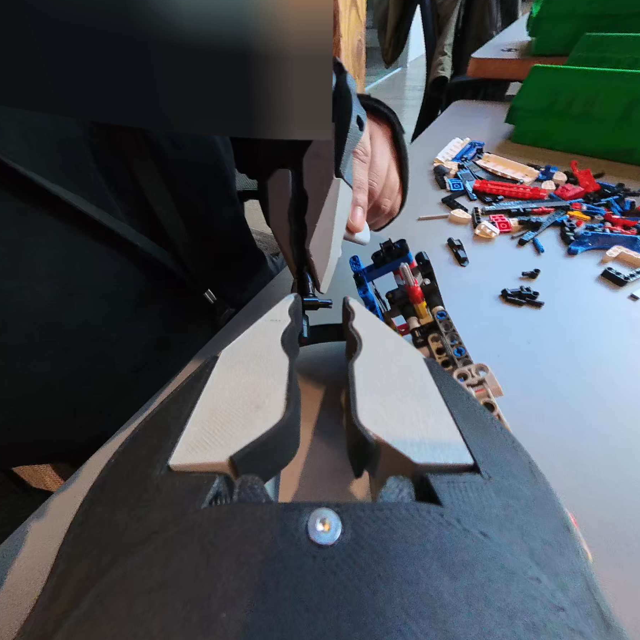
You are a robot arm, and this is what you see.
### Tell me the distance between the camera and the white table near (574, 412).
21.1 cm.

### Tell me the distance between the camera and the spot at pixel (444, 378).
8.6 cm.

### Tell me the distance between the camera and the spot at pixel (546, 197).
38.6 cm.

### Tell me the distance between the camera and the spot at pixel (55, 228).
18.9 cm.

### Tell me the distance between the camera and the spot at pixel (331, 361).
26.2 cm.

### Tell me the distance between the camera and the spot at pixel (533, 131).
46.7 cm.

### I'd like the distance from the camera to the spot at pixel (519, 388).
22.6 cm.

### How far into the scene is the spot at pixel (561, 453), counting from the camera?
19.4 cm.

